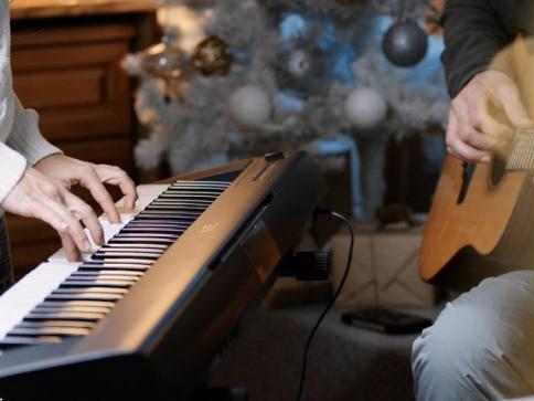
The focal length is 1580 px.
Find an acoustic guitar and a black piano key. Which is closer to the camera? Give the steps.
Acoustic guitar: at (508, 185), depth ~ 262.1 cm
Black piano key: at (49, 331), depth ~ 168.7 cm
Depths: 168.7 < 262.1
Closer to the camera: black piano key
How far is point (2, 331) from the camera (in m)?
1.703
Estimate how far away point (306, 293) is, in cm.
352.0
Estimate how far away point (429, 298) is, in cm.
345.3
